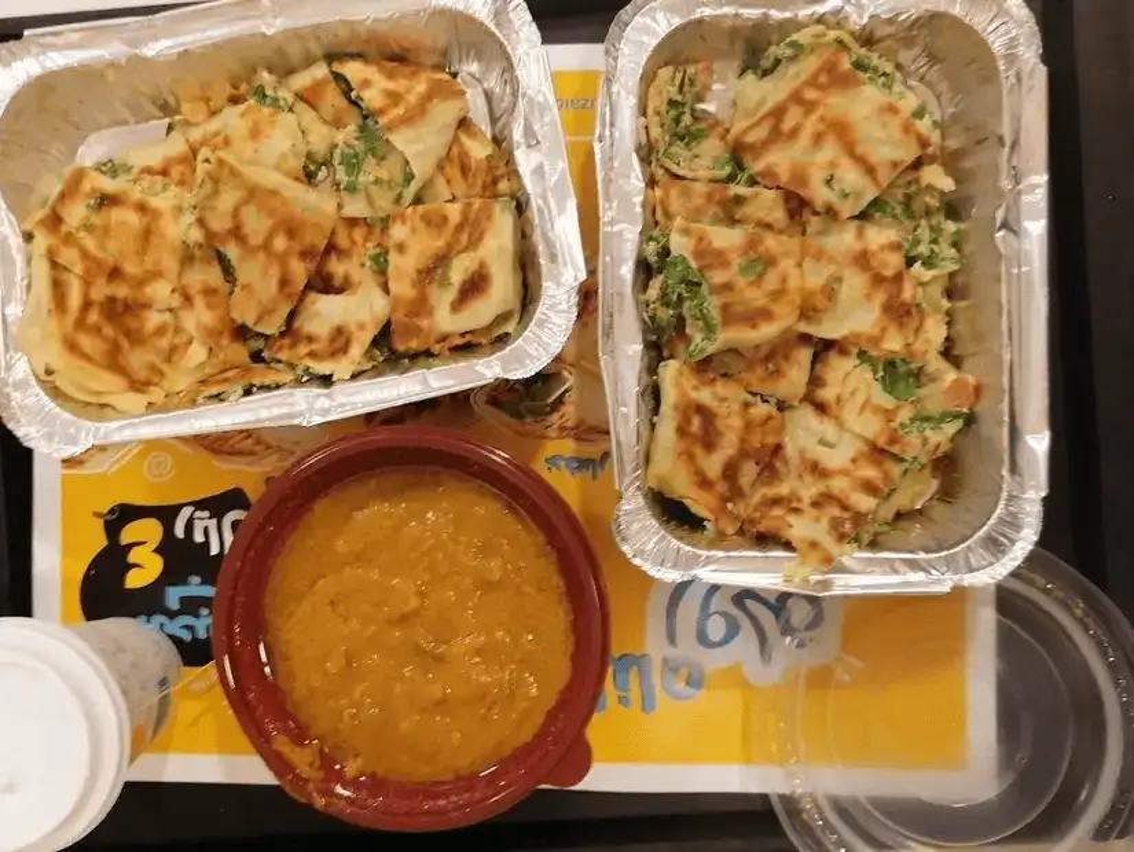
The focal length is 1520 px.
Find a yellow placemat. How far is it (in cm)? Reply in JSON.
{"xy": [659, 630], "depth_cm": 56.3}
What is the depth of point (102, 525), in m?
0.574
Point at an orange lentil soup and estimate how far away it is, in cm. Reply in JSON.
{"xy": [417, 625], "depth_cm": 50.9}
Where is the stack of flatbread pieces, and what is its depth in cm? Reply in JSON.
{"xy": [799, 294], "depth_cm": 51.4}
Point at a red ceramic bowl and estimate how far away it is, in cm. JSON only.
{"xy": [268, 701], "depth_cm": 51.3}
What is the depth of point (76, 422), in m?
0.515
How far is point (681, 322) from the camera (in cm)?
52.4
